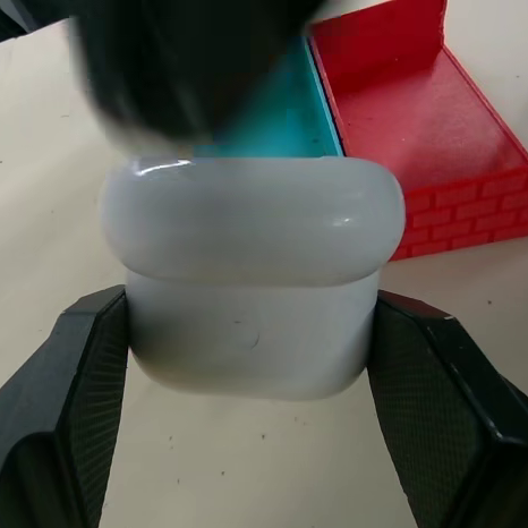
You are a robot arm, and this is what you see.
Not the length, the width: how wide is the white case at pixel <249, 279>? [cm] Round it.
5 centimetres
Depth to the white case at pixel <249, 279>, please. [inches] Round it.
3 inches
